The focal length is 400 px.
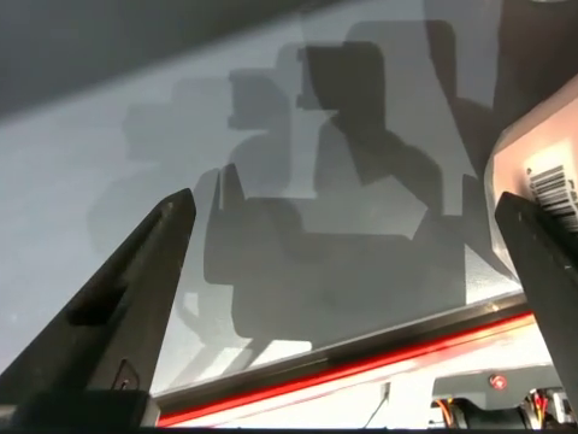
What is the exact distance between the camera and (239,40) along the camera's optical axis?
17.3 cm

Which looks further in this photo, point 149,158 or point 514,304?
point 149,158

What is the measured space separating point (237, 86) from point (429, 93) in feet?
0.26

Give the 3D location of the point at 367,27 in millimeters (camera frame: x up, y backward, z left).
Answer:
(80, -165, -34)

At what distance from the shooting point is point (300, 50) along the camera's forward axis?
168 millimetres

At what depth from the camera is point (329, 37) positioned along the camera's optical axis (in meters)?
0.17

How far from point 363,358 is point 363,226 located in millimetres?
53

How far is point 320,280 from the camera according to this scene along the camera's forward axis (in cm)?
15.9

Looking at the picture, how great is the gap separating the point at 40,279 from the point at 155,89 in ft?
0.32

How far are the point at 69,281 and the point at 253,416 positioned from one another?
3.83 inches

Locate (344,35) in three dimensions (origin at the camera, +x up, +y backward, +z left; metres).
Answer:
(0.076, -0.166, -0.024)

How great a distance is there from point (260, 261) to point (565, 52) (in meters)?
0.15

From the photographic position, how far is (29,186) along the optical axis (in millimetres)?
183

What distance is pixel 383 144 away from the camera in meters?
0.16

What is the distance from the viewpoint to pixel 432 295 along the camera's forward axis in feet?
0.50

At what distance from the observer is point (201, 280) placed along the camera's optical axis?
0.17 m

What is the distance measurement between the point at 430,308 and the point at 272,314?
6.3 cm

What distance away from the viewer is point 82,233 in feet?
0.58

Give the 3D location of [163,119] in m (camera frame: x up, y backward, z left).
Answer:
(0.042, -0.176, 0.054)
